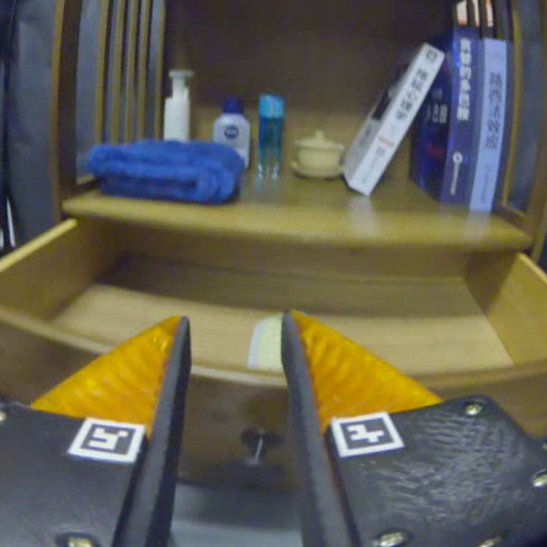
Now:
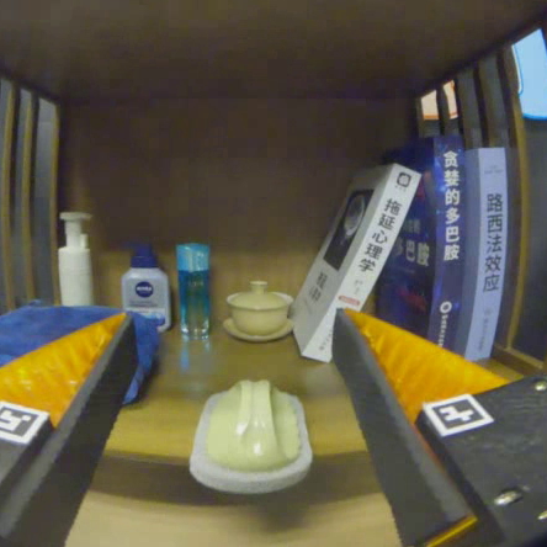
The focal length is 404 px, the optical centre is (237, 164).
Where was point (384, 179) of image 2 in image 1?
[417, 54]
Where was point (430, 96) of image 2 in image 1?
[462, 4]
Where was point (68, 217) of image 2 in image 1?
[175, 74]
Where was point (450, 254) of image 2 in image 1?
[462, 115]
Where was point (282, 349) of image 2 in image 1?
[334, 184]
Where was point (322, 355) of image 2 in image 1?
[363, 188]
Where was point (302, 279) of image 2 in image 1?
[354, 133]
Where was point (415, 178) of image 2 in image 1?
[440, 56]
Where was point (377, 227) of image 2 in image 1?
[409, 88]
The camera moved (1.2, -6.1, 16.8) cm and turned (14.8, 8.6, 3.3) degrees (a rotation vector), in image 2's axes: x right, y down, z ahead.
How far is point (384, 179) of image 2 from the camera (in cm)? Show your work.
Same point in image 1: (417, 54)
Lens distortion: too large to triangulate
Depth ~ 39.3 cm
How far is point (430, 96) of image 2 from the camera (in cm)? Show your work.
Same point in image 1: (462, 4)
Lens distortion: too large to triangulate
Depth ~ 51.3 cm
